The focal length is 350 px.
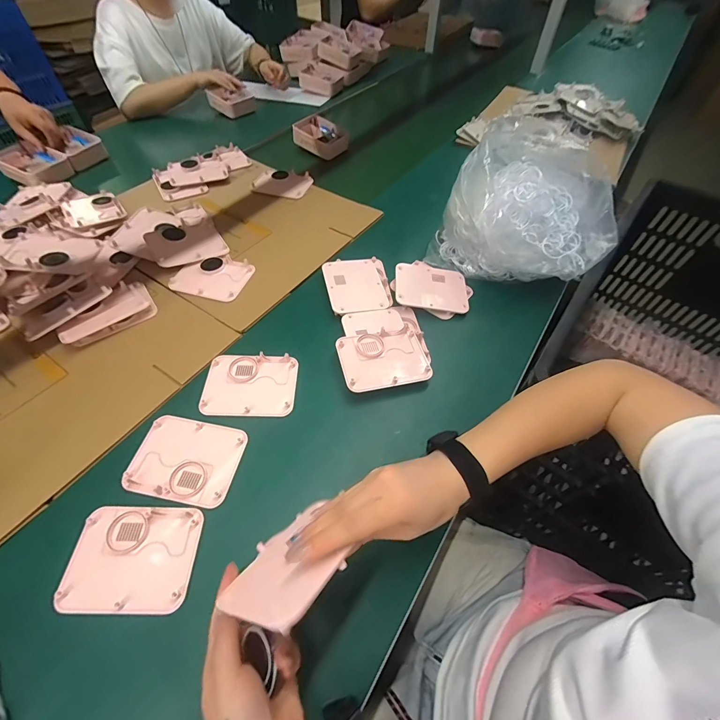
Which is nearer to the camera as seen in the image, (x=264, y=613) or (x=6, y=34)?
(x=264, y=613)

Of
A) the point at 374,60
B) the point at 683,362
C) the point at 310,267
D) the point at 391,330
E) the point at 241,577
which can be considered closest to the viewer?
the point at 241,577

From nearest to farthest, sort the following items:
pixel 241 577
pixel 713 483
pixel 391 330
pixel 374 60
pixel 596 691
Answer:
1. pixel 596 691
2. pixel 713 483
3. pixel 241 577
4. pixel 391 330
5. pixel 374 60

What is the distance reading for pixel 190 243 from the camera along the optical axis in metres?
0.630

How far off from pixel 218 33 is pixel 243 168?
74.9 centimetres

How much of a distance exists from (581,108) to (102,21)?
1.368 meters

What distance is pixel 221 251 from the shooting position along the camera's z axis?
0.643m

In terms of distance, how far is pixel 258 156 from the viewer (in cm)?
114.4

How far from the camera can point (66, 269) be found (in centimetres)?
56.0

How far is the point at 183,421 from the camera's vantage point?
453 mm

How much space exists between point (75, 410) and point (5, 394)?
0.320 ft

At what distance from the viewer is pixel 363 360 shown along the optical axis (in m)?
0.501

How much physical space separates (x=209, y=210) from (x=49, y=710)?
758 mm

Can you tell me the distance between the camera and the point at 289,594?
0.240 meters

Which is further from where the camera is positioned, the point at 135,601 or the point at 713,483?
the point at 135,601

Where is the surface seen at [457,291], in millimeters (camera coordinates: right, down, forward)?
(170, -120, 603)

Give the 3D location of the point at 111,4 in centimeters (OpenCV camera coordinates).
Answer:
(-69.3, -99.2, 96.6)

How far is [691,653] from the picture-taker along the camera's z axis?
0.595 feet

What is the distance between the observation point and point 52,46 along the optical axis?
1783mm

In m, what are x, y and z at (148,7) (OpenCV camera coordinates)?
(-0.637, -1.060, 1.040)

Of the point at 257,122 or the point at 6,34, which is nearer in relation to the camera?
the point at 257,122

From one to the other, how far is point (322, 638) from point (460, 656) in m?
0.157

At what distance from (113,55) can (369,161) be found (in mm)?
773
